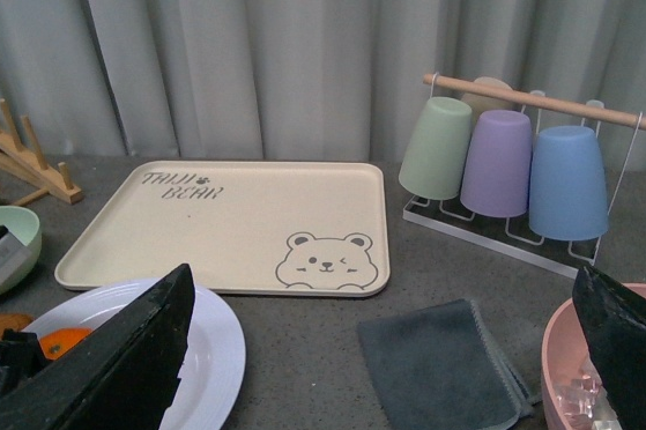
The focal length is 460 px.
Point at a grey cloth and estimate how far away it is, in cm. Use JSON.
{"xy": [447, 386], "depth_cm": 39.1}
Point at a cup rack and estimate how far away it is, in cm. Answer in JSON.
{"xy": [510, 236], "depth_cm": 56.3}
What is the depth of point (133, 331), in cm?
7.7
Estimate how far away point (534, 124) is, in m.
0.538
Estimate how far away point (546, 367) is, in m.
0.309
